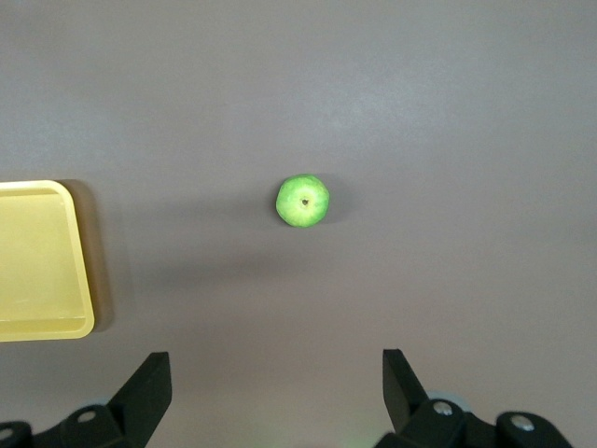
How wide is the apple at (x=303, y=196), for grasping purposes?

7.3 cm

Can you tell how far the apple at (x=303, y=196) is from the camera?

49.4 cm

